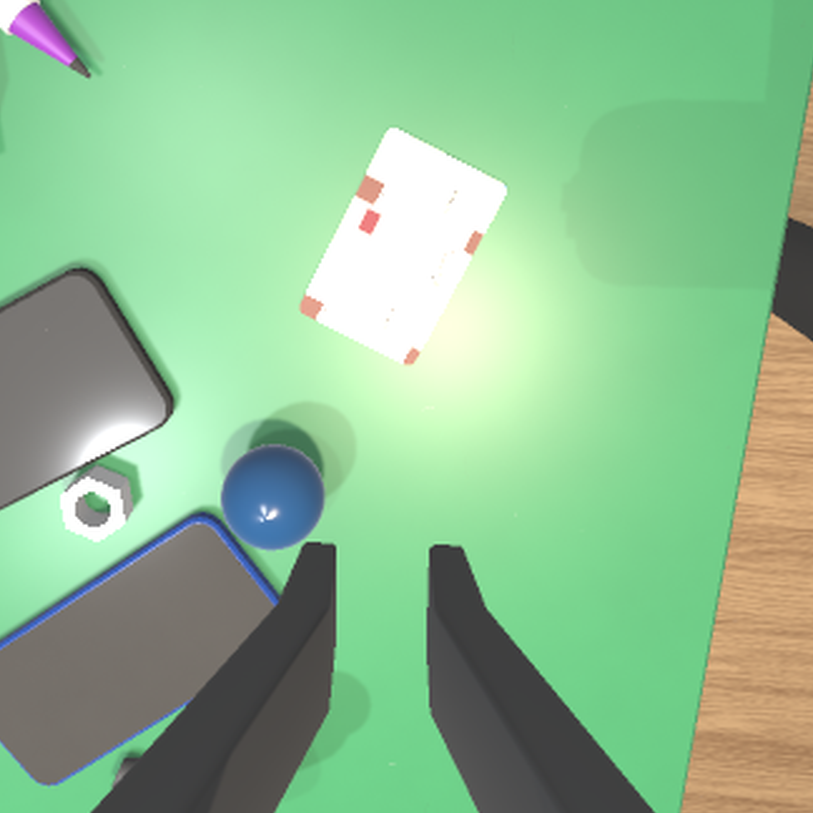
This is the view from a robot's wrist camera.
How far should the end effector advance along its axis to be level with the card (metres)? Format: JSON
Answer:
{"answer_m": 0.268}
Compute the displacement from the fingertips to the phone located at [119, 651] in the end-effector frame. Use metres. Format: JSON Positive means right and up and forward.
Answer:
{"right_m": -0.120, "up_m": -0.183, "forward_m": 0.262}
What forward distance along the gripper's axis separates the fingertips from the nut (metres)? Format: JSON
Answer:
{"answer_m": 0.264}
